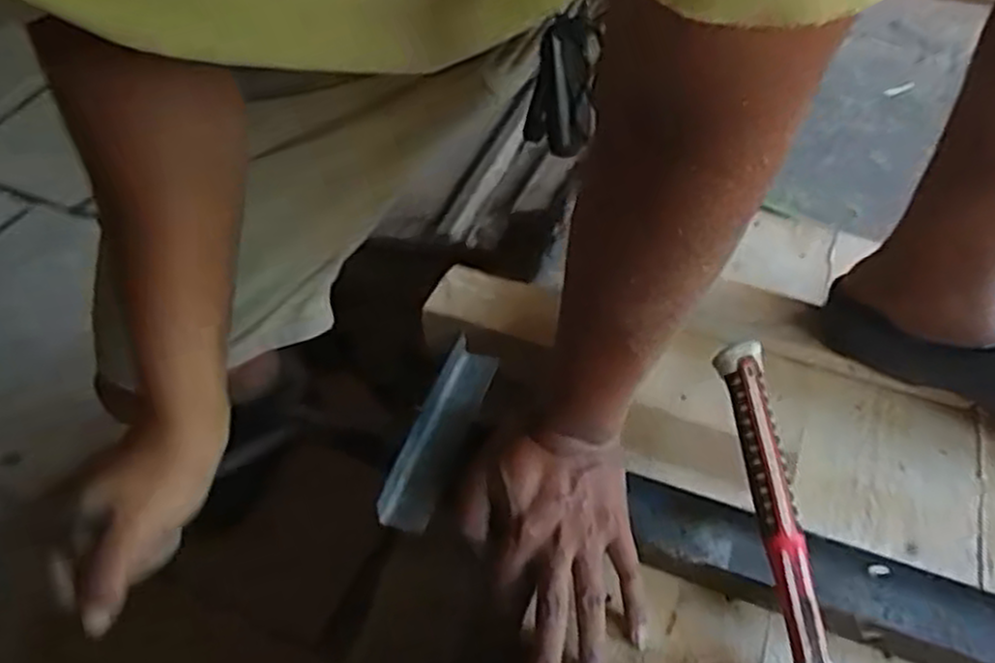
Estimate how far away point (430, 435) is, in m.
0.531
